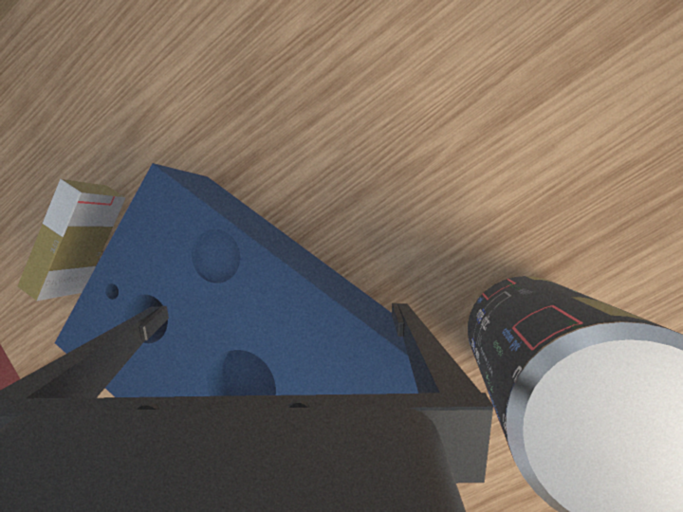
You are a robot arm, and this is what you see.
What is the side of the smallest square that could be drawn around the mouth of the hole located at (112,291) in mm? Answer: Roughly 10 mm.
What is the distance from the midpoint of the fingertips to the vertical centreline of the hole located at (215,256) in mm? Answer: Roughly 56 mm.
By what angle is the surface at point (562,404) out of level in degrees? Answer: Roughly 0°.
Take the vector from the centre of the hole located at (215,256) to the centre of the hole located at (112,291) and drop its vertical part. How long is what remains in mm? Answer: Roughly 73 mm.
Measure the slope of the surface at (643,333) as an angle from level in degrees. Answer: Roughly 45°.
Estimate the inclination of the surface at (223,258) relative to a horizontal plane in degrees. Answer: Roughly 0°.
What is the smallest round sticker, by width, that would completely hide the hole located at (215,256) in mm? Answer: Roughly 30 mm.
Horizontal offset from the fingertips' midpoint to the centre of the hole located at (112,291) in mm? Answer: Roughly 122 mm.
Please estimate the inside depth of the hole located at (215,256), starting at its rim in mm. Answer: Roughly 3 mm.
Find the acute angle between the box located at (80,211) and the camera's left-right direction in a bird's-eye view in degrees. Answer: Roughly 60°.
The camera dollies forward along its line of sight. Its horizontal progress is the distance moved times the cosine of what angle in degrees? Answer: Roughly 77°.
